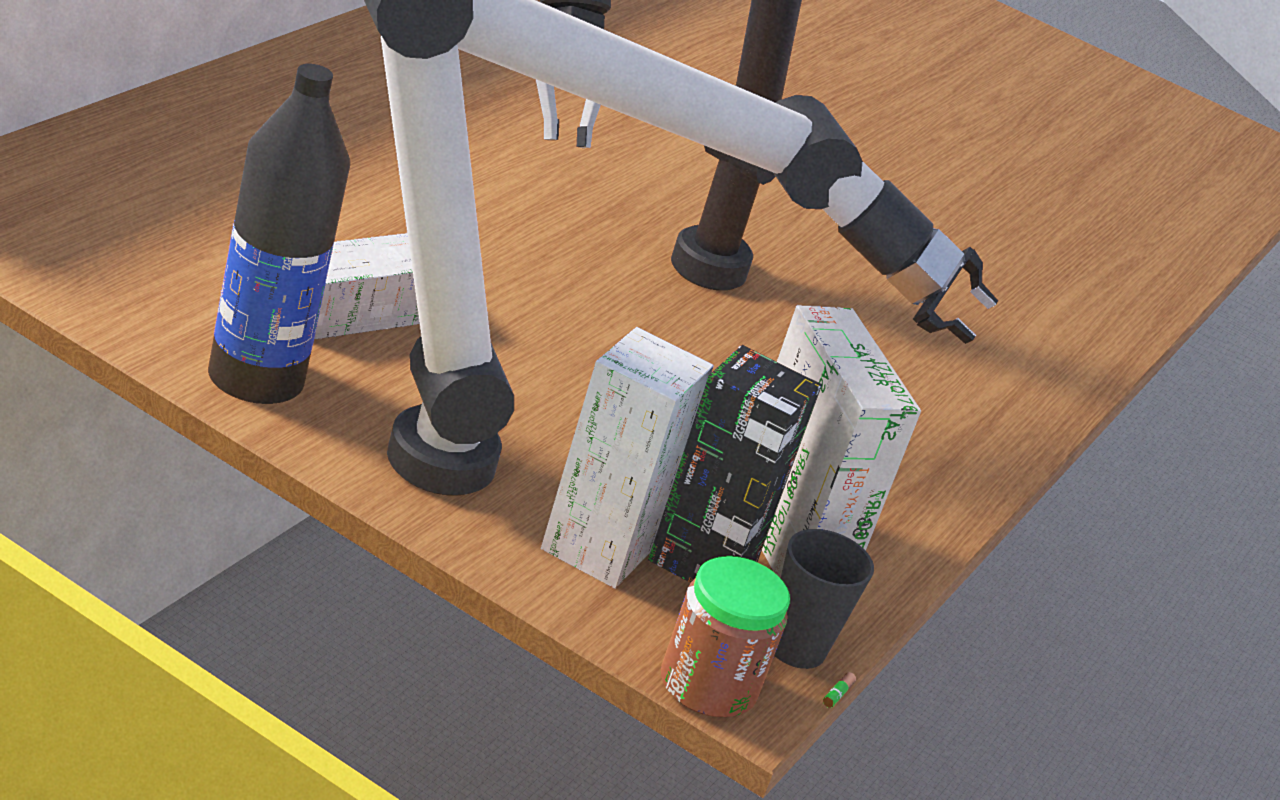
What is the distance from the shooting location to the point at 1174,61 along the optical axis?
5788mm

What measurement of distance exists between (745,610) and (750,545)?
0.176 metres

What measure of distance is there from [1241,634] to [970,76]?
118.2cm

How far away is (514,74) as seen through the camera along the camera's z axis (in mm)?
2648

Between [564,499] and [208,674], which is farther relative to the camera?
[564,499]

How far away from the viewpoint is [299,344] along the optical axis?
193.8 centimetres

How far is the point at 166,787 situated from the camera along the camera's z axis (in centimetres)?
154.4

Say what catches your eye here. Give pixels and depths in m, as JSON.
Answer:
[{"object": "cup", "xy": [820, 593], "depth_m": 1.788}]

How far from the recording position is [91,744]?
1.571 meters

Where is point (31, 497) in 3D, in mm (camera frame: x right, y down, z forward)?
(-722, 116, 2596)

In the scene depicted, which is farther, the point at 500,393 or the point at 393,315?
the point at 393,315

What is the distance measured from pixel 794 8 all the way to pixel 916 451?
0.454 metres

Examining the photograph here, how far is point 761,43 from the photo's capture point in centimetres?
217.3

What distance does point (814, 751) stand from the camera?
312.0 centimetres

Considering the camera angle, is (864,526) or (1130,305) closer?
(864,526)

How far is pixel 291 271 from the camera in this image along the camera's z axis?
1.883m

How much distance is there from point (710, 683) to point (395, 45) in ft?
1.820

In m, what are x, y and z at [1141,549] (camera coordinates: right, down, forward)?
(0.867, 0.258, 3.780)
